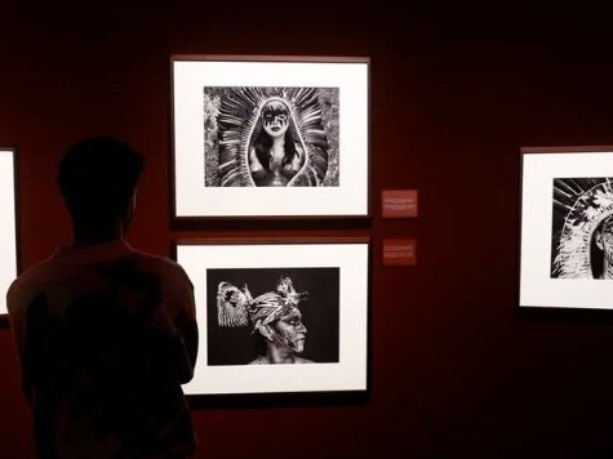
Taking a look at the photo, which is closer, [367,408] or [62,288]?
[62,288]

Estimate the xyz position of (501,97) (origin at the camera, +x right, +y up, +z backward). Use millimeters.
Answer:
(932, 636, -2749)

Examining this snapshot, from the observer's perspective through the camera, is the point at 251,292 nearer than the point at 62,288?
No

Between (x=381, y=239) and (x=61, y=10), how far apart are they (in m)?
1.84

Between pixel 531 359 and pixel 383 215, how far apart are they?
1.03m

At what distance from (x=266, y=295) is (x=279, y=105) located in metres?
0.92

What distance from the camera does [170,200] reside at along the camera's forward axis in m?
2.55

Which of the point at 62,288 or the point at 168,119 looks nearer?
the point at 62,288

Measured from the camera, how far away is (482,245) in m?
2.77

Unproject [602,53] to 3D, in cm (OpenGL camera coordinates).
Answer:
(139, 83, -275)

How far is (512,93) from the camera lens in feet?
9.02

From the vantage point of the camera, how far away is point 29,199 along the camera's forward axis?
243cm

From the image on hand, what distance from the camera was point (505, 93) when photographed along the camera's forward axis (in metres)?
2.75

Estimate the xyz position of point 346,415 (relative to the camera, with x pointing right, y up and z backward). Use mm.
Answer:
(197, -938, -2751)

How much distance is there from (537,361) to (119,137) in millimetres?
2313

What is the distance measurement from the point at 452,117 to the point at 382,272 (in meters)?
0.83

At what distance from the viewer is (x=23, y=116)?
2416 mm

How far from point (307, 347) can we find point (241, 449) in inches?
24.2

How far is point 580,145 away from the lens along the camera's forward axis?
2.74 meters

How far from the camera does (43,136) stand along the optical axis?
2.43 metres

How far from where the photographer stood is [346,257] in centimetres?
268
